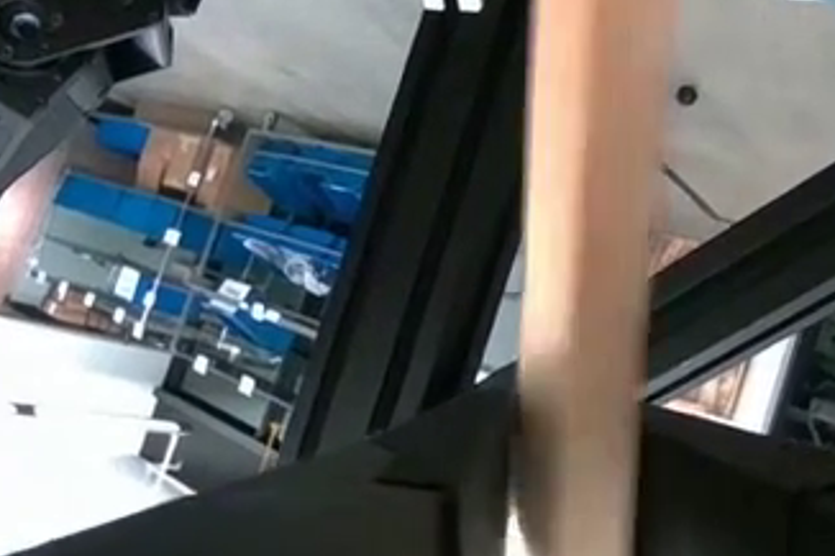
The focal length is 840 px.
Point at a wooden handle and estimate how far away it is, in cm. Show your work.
Pixel: (590, 206)
Opposite edges: (525, 276), (645, 283)
Size in pixels = sqrt((645 - 525)^2 + (283 - 276)^2) = 120 px
True size ≈ 1.3 cm
Depth = focal length * true size / size in pixels = 840 * 1.3 / 120 = 9.1 cm
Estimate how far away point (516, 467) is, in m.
0.09
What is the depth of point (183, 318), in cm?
561.6
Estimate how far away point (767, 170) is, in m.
3.17
